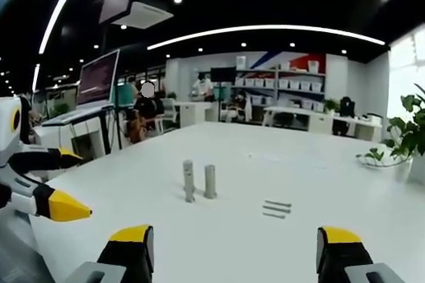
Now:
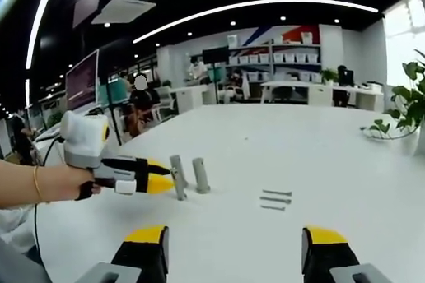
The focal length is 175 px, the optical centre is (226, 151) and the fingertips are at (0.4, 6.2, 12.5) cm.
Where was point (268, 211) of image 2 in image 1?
[269, 218]
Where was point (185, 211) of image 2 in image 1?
[192, 212]
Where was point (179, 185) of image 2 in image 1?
[189, 188]
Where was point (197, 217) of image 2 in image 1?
[203, 218]
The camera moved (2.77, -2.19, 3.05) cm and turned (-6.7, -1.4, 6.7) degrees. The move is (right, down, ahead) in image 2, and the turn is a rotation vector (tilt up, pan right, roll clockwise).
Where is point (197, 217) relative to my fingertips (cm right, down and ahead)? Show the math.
In image 1: (203, 218)
Lens distortion: small
Corrected for the turn = (203, 218) rotated by (6.7, 1.4, -6.7) degrees = (215, 197)
Shift in y = 197 - 217 = -20 px
Pixels from centre = 197 - 151 = 46 px
Depth = (focal length * move down - pixels from centre * move ahead) / shift = (175 * (-2.19) - 46 * 3.05) / (-20) = (-383.25 - 140.3) / (-20) = -523.55 / (-20) = 26.2 cm
Right of the camera ≈ -4.7 cm
Down from the camera ≈ 10.5 cm
Offset = (right, down, depth) - fingertips = (-4.7, 10.5, 26.2) - (0.4, 6.2, 12.5) = (-5.1, 4.3, 13.7) cm
Between the fingers? no
